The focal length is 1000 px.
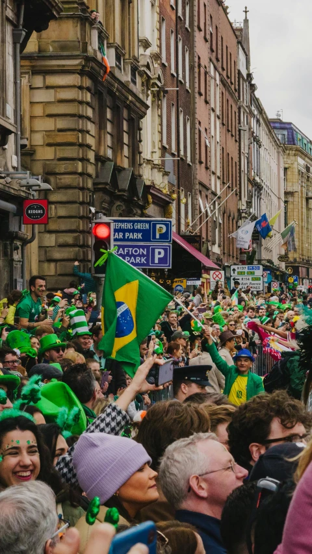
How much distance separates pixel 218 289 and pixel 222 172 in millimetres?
26128

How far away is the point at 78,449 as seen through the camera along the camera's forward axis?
4.79 metres

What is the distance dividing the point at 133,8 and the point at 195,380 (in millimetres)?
23755

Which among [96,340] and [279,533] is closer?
[279,533]

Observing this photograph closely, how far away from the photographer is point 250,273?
110 ft

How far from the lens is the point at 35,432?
5.36m

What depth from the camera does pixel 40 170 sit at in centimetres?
2408

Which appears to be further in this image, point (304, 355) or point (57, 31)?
point (57, 31)

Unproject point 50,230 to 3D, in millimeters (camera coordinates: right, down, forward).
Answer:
(-2553, -1116, 24109)

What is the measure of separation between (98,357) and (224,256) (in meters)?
46.0

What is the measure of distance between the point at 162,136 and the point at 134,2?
7.10 meters

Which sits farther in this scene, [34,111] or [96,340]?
[34,111]

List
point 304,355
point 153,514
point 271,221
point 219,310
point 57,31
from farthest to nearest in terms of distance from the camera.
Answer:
point 271,221
point 57,31
point 219,310
point 304,355
point 153,514

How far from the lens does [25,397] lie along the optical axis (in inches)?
250

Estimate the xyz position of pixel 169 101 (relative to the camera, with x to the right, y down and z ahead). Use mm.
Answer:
(515, -6786, 38562)

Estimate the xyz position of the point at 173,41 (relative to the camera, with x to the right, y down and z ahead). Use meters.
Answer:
(0.68, -9.38, 39.66)

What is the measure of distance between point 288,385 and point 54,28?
16681 millimetres

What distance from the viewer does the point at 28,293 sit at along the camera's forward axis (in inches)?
511

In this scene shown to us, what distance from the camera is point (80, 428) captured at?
679 centimetres

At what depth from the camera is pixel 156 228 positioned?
12.6 meters

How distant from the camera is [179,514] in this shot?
4.57 metres

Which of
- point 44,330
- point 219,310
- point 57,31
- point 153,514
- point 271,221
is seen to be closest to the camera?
point 153,514

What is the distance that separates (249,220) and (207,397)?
144 ft
